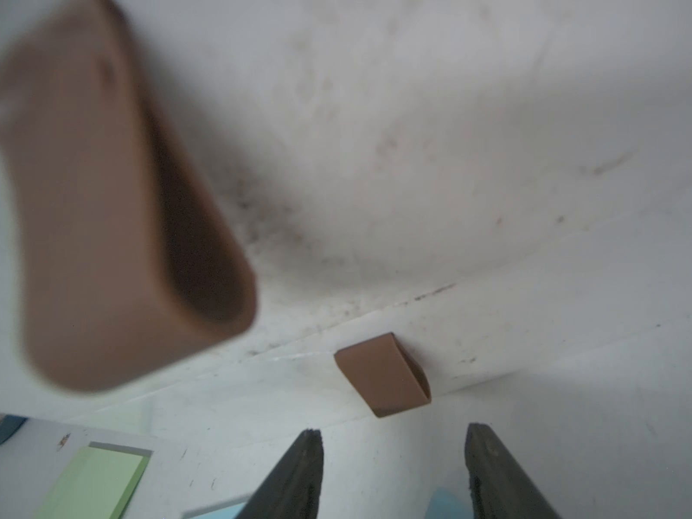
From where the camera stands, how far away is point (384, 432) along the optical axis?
0.127m

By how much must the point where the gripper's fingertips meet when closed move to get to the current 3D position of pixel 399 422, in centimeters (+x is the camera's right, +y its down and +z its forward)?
(1.3, 1.4, 3.4)

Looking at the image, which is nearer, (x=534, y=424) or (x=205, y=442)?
(x=534, y=424)

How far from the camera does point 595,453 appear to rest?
9.1 centimetres

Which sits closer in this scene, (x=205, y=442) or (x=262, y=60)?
(x=262, y=60)

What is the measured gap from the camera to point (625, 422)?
3.63 inches

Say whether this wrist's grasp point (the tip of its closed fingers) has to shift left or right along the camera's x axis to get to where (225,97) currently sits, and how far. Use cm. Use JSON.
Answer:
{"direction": "left", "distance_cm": 2.9}

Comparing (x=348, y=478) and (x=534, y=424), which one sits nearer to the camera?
(x=534, y=424)

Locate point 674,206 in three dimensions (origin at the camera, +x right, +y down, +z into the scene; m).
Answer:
(0.069, -0.011, 0.057)

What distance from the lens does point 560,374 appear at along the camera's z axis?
4.28 inches

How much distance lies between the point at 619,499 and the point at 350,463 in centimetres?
9.5

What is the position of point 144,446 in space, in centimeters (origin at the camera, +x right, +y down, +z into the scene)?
(-12.6, 11.0, 18.9)

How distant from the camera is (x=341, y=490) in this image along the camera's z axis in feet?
0.403

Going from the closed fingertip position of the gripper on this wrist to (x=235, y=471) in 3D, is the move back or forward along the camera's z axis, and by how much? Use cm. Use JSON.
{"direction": "forward", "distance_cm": 5.9}

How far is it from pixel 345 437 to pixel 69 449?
0.731 feet

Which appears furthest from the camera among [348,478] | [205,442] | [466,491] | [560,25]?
[205,442]

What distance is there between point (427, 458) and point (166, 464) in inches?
6.06

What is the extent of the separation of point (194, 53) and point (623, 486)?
0.149m

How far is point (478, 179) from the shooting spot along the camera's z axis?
0.168 feet

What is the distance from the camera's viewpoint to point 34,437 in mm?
247

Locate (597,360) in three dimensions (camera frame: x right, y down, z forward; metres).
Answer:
(0.098, 0.037, 0.106)

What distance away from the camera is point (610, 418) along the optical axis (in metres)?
0.094

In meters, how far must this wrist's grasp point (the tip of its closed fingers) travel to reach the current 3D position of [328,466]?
0.055

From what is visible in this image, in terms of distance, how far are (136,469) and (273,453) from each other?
100 mm

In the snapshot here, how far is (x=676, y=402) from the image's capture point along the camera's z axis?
0.293 ft

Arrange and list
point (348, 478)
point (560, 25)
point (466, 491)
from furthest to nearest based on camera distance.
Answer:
point (348, 478), point (466, 491), point (560, 25)
